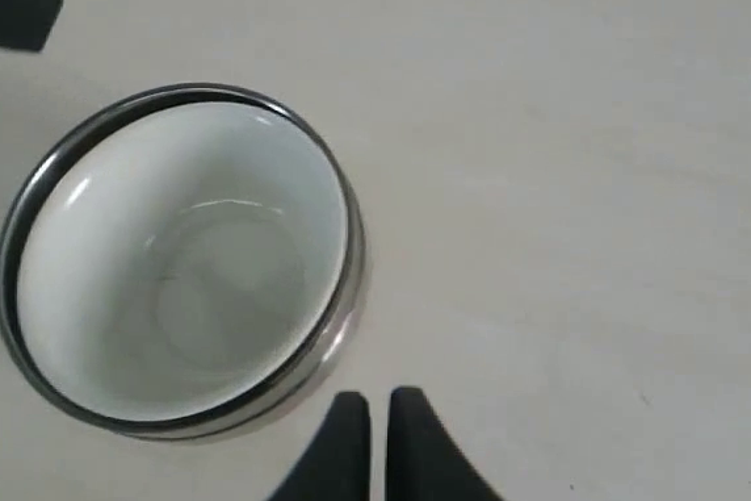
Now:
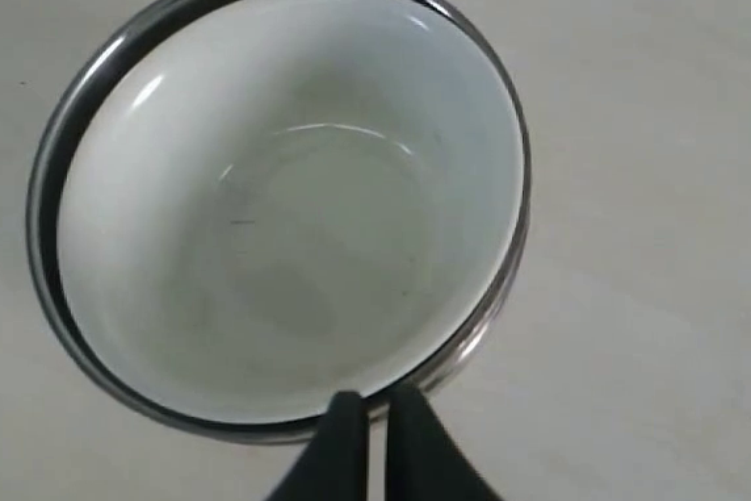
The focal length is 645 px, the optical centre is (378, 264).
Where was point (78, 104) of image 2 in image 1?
[28, 205]
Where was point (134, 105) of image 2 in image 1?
[70, 200]
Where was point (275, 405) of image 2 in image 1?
[182, 405]
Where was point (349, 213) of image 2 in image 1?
[250, 263]
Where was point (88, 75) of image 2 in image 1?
[33, 181]
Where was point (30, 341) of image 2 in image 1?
[5, 391]
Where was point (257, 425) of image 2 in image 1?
[171, 420]
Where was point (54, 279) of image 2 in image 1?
[18, 334]
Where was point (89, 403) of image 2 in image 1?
[56, 435]
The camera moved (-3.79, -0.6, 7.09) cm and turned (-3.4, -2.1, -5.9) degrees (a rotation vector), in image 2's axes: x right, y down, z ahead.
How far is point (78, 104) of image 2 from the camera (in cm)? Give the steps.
In image 1: (28, 205)
Lens distortion: small
With the camera's turn undone = (28, 205) rotated by (3.4, 2.1, 5.9) degrees = (65, 133)
Shift in y = 133 - 104 = 29 px
Pixels from centre = 133 - 264 = -131 px
Depth = (focal length · move down - pixels from centre · move ahead) / shift = (645 · (-0.6) - (-131) · 7.09) / 29 = (-387 - (-928.79)) / 29 = 541.79 / 29 = 18.7 cm
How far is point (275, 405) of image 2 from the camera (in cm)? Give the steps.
In image 1: (182, 405)
Lens distortion: small
With the camera's turn undone = (182, 405) rotated by (3.4, 2.1, 5.9) degrees = (198, 345)
Shift in x = 198 - 275 = -77 px
Pixels from centre = 198 - 378 = -180 px
Depth = (focal length · move right - pixels from centre · move ahead) / shift = (645 · (-3.79) - (-180) · 7.09) / (-77) = (-2444.55 - (-1276.2)) / (-77) = -1168.35 / (-77) = 15.2 cm
